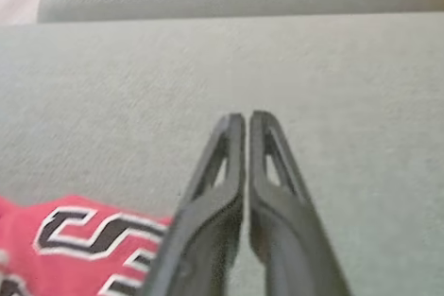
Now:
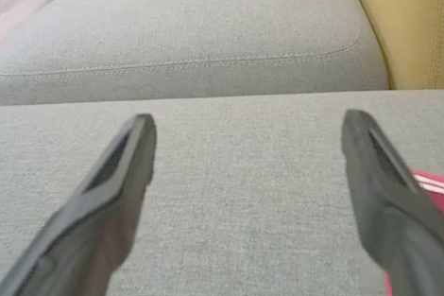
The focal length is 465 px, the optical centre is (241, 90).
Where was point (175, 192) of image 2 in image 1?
[244, 95]
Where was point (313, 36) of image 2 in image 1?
out of view
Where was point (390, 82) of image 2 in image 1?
out of view
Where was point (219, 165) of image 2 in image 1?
[286, 73]
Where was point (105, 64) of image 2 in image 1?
out of view
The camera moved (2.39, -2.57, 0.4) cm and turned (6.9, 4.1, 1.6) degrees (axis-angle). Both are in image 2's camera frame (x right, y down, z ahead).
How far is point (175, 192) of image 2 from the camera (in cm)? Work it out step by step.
In image 1: (244, 95)
Lens distortion: small
Corrected for the turn = (244, 95) rotated by (-6.9, -4.1, -1.6) degrees = (211, 152)
Disparity in y = 152 - 192 = -40 px
Pixels from centre = 152 - 90 = 62 px
Depth = (focal length * move down - pixels from centre * move ahead) / disparity = (465 * (-2.57) - 62 * 0.4) / (-40) = (-1195.05 - 24.8) / (-40) = -1219.85 / (-40) = 30.5 cm
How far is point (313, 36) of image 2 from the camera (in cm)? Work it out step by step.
In image 1: out of view, so can't triangulate
Depth by eye ≈ 60.6 cm
